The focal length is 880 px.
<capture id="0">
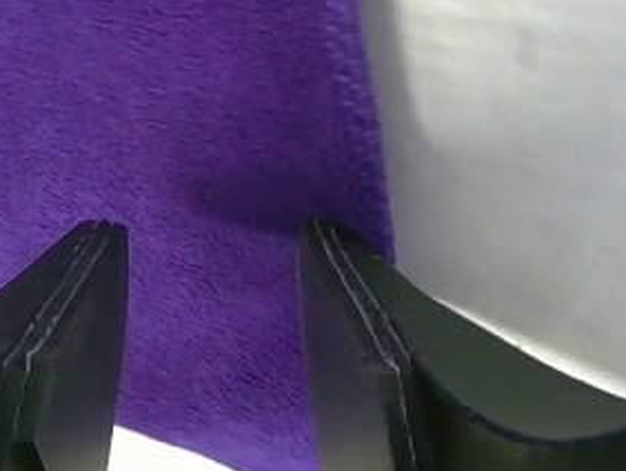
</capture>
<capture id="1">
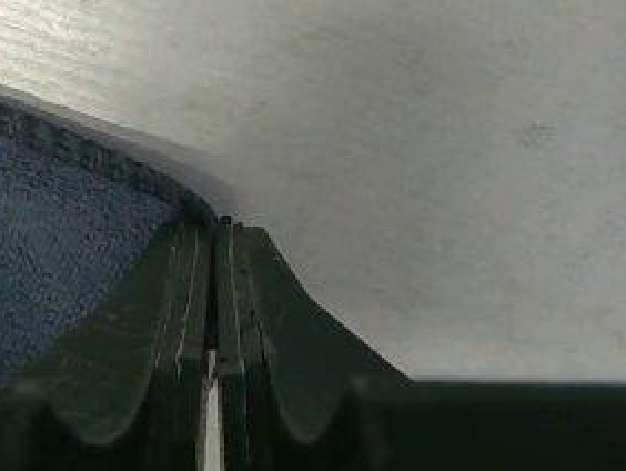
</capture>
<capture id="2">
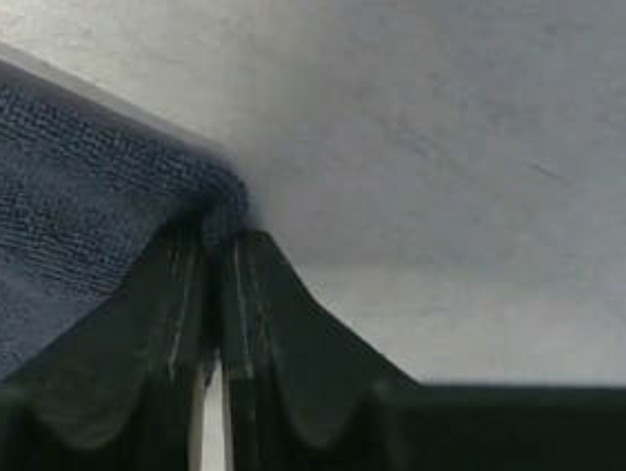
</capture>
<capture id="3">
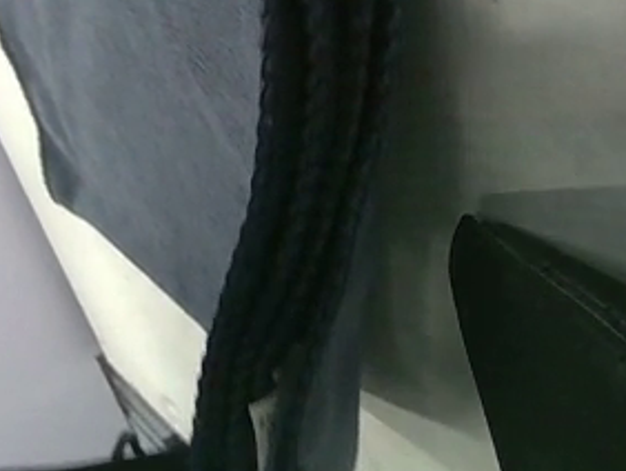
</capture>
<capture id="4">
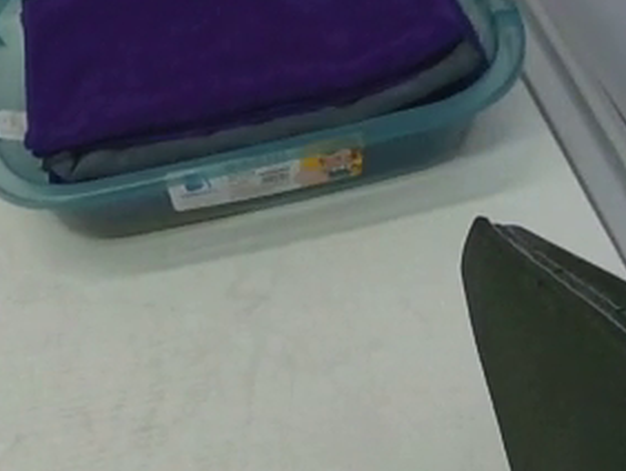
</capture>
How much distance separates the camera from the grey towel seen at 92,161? 21.3 in
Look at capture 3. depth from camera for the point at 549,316 4.5 in
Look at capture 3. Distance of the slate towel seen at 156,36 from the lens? 7.8 in
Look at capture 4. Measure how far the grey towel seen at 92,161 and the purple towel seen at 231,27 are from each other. 5.3 in
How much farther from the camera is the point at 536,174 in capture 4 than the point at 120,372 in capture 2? 20.1 in
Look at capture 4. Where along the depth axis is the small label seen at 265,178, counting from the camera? 21.6 in
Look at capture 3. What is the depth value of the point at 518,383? 5.0 in
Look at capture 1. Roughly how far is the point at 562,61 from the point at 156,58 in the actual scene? 2.6 in
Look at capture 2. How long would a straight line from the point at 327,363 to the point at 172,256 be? 1.6 in
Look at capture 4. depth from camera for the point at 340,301 21.6 in
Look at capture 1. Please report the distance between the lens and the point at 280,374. 3.2 in
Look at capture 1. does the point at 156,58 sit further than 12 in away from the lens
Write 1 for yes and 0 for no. 0
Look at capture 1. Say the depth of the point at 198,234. 5.1 in
